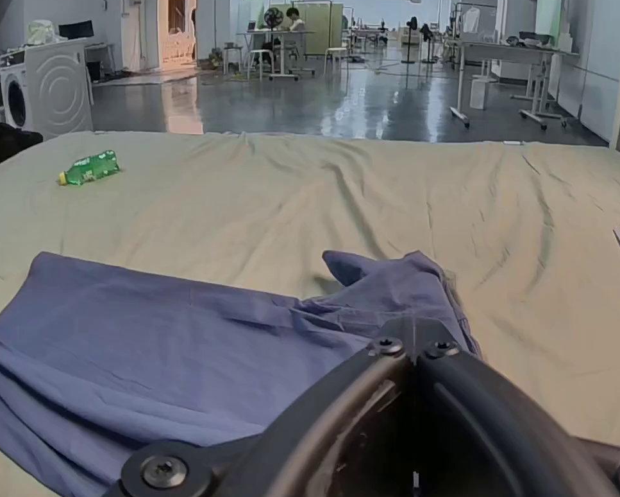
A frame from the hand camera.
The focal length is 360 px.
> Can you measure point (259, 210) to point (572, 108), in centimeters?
364.6 centimeters.
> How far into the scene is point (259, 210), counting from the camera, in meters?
0.645 meters.
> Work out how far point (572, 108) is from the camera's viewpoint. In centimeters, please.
276.2 centimeters.
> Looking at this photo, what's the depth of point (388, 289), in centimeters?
38.5 centimeters.
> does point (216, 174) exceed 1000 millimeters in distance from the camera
No.
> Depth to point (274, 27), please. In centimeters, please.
565.3 centimeters.
